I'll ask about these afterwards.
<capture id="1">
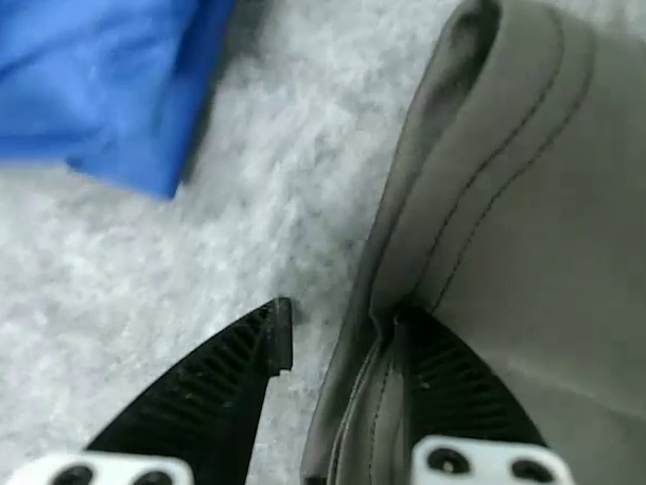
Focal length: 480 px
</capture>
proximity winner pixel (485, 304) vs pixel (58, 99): Pixel (58, 99).
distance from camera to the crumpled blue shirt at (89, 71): 6 cm.
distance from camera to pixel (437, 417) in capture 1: 8 cm.
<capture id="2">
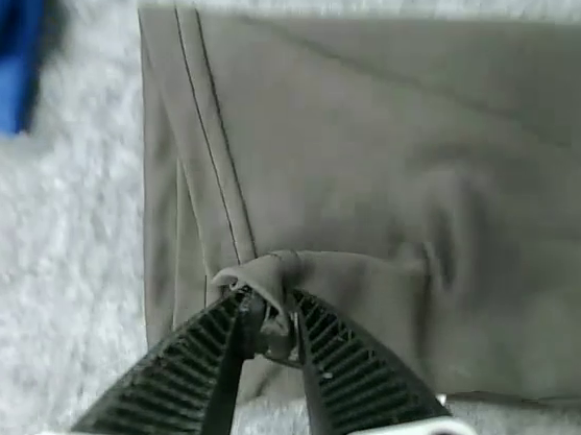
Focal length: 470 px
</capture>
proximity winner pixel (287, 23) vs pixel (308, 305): Pixel (308, 305).
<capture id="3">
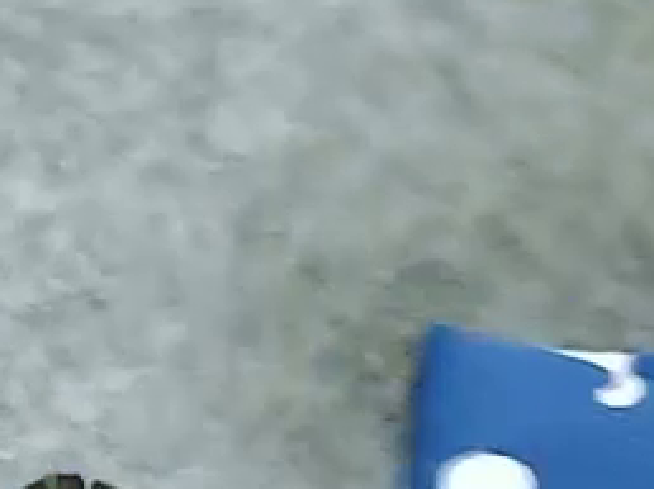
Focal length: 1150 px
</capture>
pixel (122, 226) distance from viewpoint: 15 cm.
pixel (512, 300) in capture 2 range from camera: 16 cm.
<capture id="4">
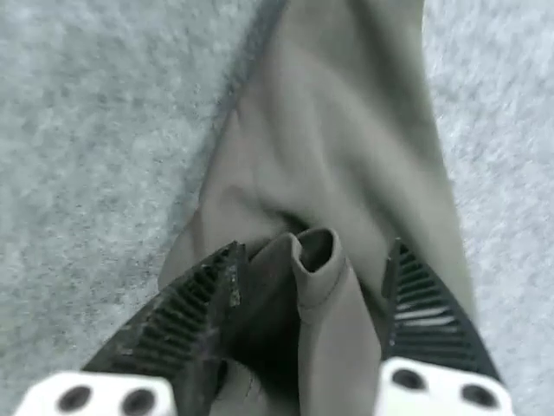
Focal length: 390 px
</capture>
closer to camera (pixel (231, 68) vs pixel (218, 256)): Pixel (218, 256).
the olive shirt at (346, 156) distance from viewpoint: 15 cm.
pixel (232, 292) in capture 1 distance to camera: 12 cm.
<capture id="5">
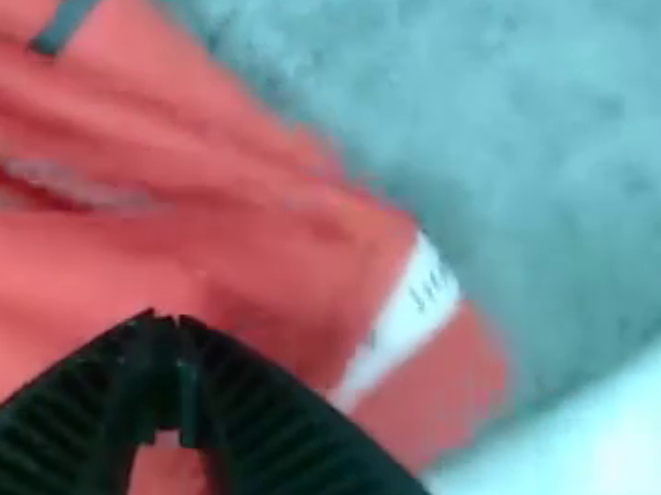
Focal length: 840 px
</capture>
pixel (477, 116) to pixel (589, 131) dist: 2 cm.
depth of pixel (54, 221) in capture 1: 11 cm.
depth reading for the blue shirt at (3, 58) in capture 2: 16 cm.
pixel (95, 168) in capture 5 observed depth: 12 cm.
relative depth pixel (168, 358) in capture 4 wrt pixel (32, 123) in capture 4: -6 cm.
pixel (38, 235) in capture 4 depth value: 15 cm.
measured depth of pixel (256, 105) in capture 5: 13 cm.
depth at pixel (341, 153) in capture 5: 14 cm.
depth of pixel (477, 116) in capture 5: 14 cm.
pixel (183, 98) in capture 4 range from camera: 15 cm.
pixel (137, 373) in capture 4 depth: 8 cm.
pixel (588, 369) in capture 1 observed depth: 13 cm.
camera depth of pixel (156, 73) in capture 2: 17 cm.
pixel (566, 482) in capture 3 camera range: 16 cm.
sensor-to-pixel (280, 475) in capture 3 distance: 17 cm.
